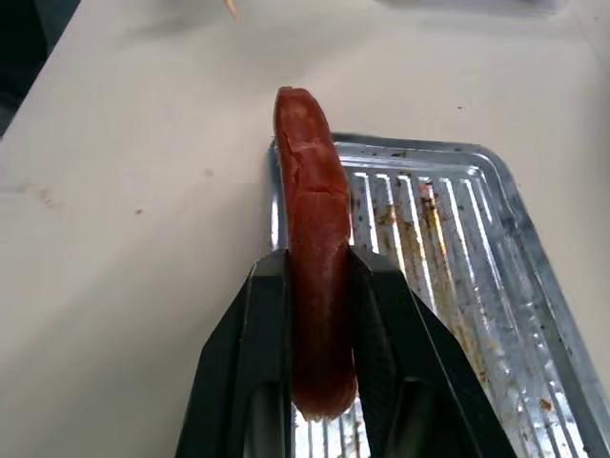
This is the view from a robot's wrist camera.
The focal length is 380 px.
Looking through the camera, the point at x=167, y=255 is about 0.174 metres away.
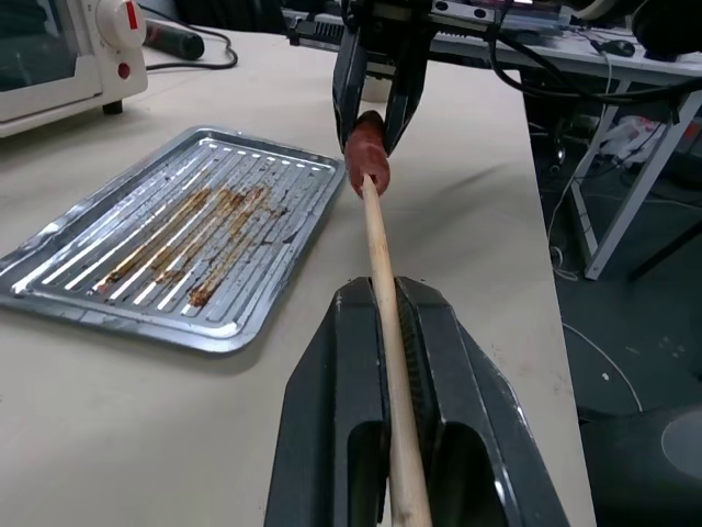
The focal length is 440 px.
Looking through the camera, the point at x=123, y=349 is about 0.186 metres away.
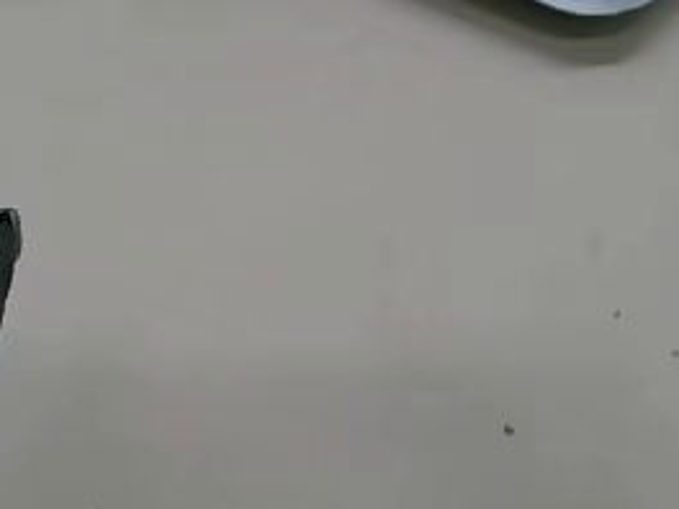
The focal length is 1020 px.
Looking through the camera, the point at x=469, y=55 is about 0.219 metres away.
